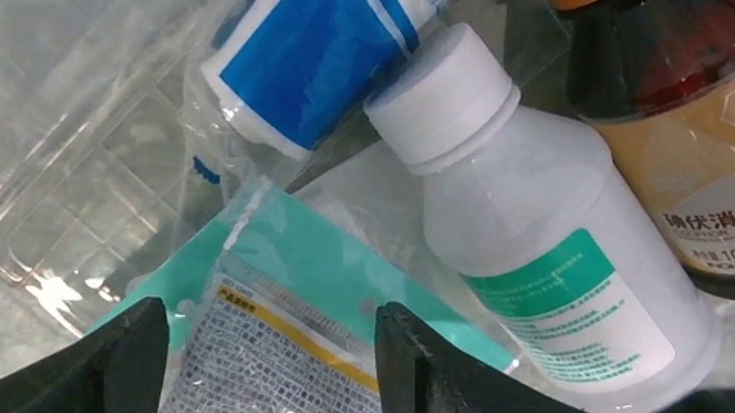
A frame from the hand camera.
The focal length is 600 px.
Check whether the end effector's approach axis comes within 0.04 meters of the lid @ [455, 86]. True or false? false
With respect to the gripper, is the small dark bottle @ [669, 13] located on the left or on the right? right
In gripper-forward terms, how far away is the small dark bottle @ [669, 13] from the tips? 0.03 meters
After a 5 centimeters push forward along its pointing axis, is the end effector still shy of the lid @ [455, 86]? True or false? false
